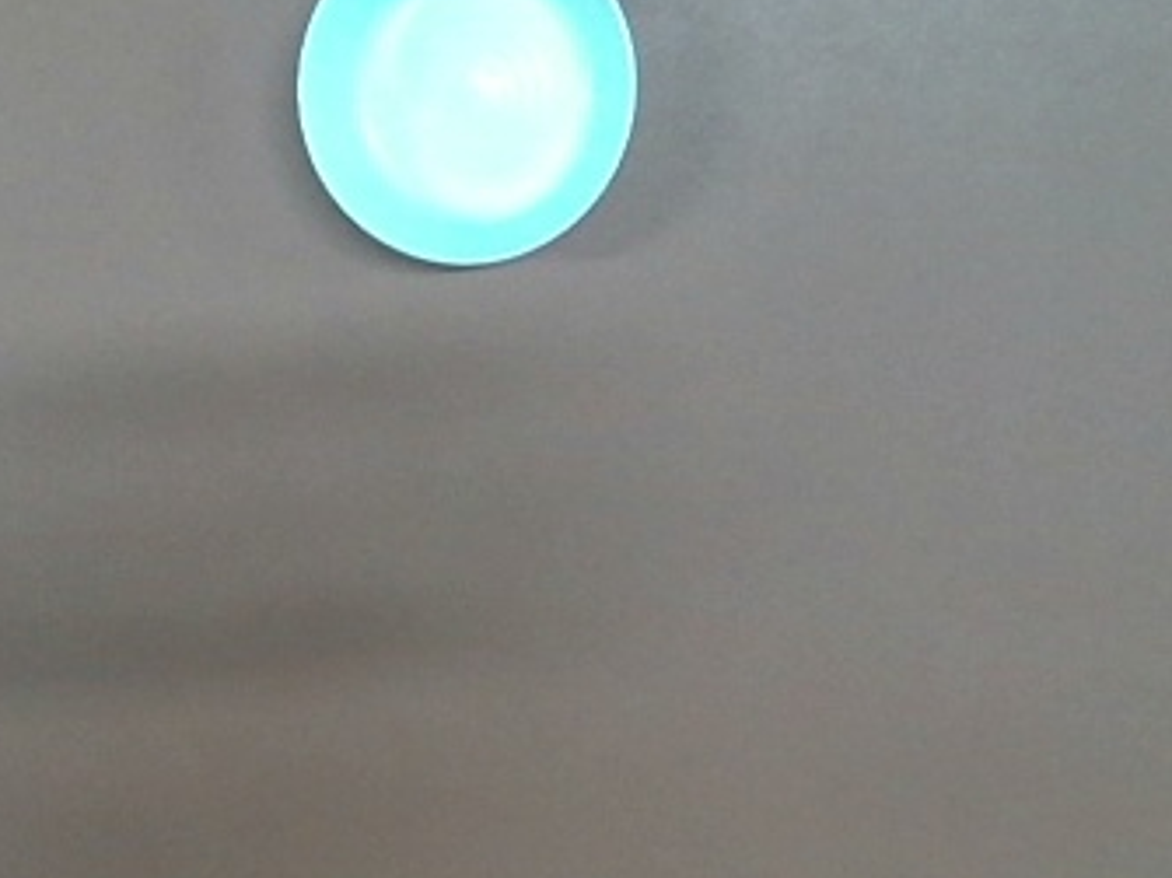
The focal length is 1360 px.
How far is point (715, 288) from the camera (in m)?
0.531
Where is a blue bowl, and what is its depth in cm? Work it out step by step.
Location: (467, 57)
Edge pixels: (299, 87), (634, 87)
Size in pixels = 634 - 299 = 335 px
Physical size ≈ 12.5 cm
Depth = focal length · physical size / size in pixels = 1360 · 12.5 / 335 = 50.7 cm
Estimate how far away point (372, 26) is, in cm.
50.8
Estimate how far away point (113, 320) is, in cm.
55.7
